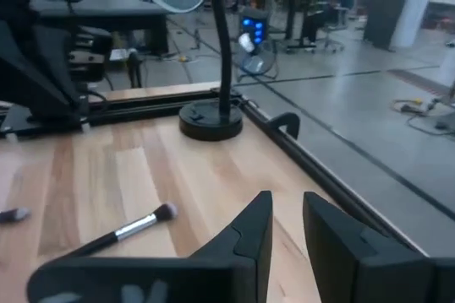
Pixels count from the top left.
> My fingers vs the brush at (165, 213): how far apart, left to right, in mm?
131 mm left
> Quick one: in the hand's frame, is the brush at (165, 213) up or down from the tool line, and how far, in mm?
136 mm down
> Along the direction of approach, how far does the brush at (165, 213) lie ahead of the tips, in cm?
19.8 cm
